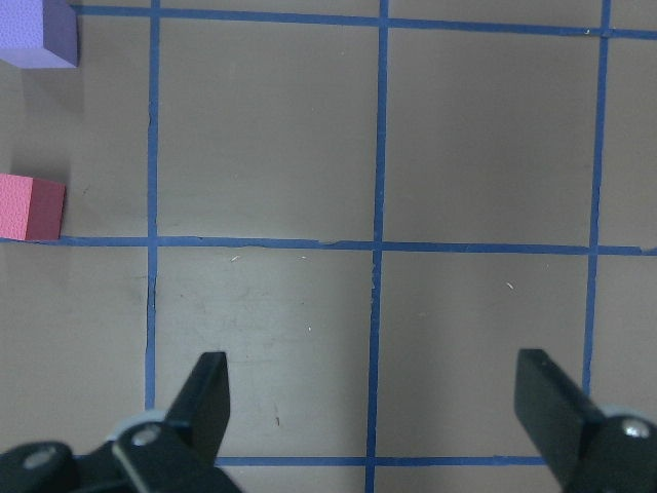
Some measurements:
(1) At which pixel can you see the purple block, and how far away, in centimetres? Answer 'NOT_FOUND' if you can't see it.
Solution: x=40, y=34, 43.9 centimeters
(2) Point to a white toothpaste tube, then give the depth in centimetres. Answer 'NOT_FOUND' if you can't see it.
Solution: NOT_FOUND
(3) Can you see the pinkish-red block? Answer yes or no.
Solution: Yes.
